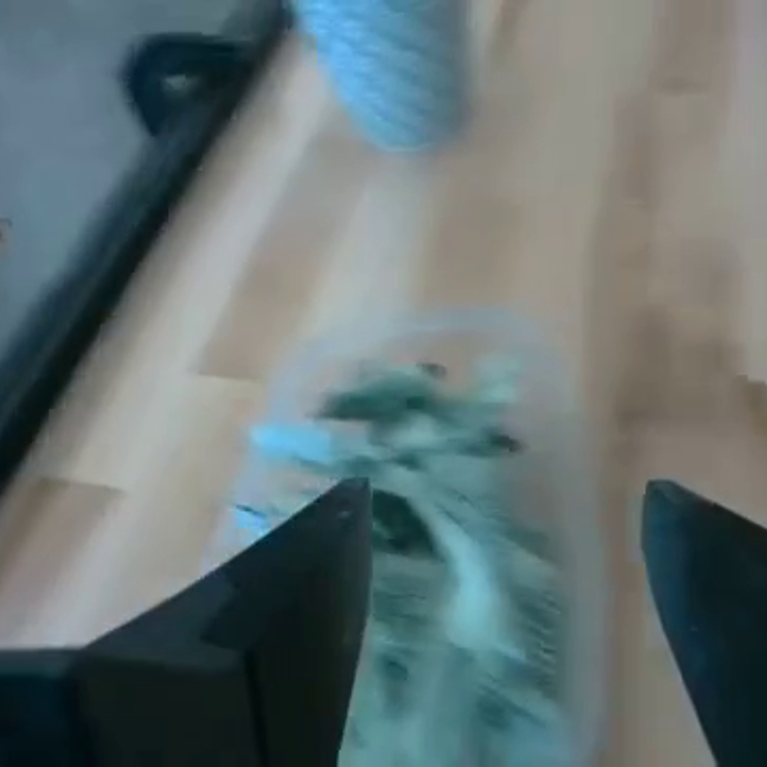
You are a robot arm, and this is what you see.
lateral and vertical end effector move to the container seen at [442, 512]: 12 mm left / 37 mm down
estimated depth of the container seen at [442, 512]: 182 mm
